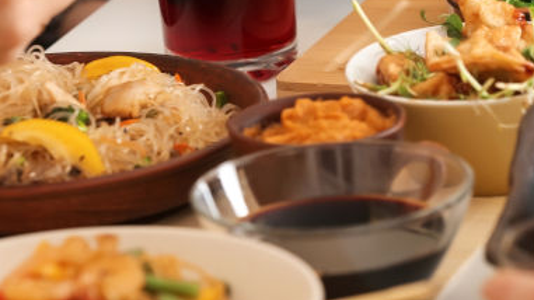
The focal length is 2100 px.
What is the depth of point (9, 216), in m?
0.996
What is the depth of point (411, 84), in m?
1.062
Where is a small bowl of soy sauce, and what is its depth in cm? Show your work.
Position in the image: (344, 208)
Edges: (189, 196), (461, 216)
Size in pixels = √((461 - 189)² + (216 - 196)²) = 273 px
Real size ≈ 12.3 cm
Distance = focal length × real size / size in pixels = 2100 × 12.3 / 273 = 94.6 cm
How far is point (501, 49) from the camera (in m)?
1.063
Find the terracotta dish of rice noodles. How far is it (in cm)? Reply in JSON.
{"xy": [62, 121], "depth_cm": 107.0}
